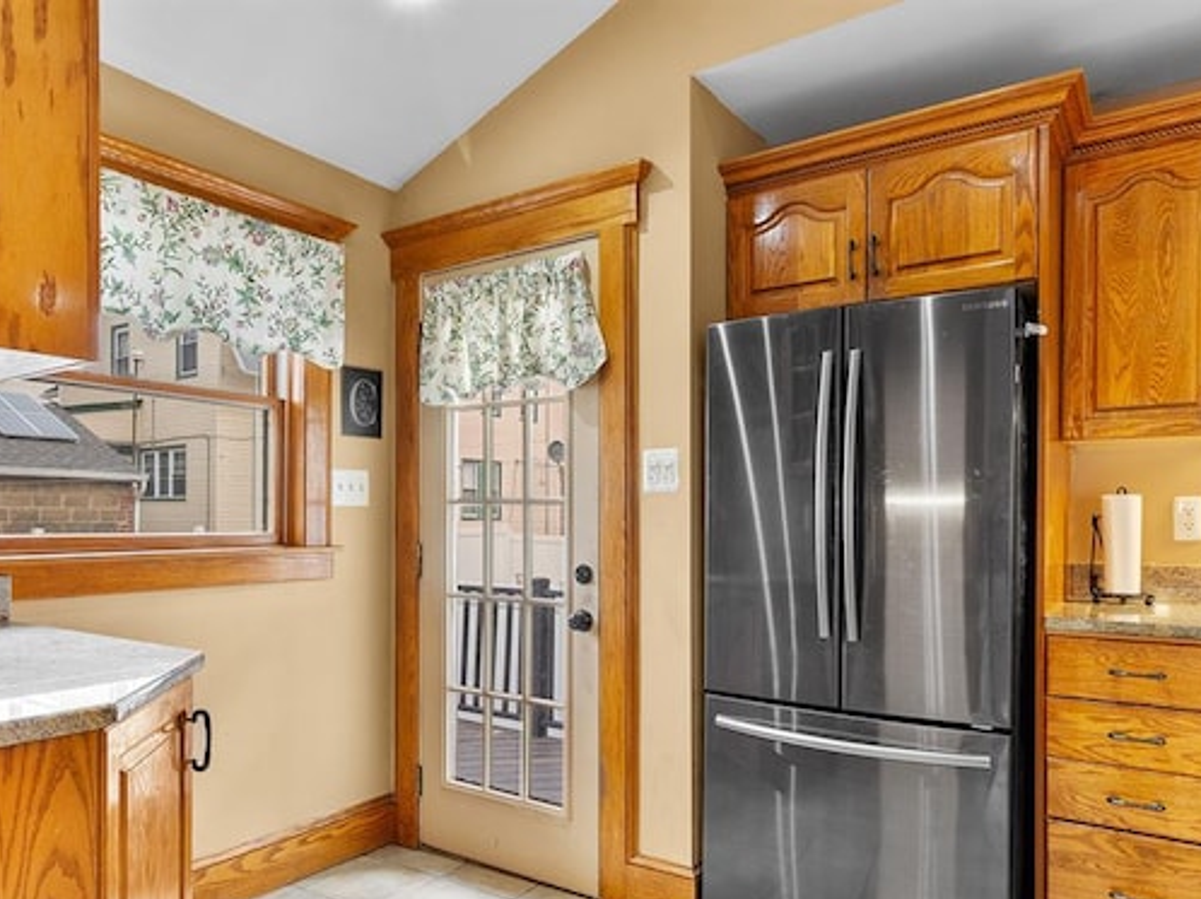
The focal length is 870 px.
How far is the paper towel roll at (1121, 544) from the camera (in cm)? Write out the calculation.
Opposite edges: (1121, 491), (1121, 597)
True size ≈ 29.4 cm
Apparent size = 597 - 491 = 106 px
Distance from the camera = focal length * true size / apparent size = 870 * 29.4 / 106 = 241.3 cm
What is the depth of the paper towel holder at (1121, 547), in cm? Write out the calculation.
Opposite edges: (1121, 487), (1121, 603)
True size ≈ 34.7 cm
Apparent size = 603 - 487 = 116 px
Distance from the camera = focal length * true size / apparent size = 870 * 34.7 / 116 = 260.3 cm
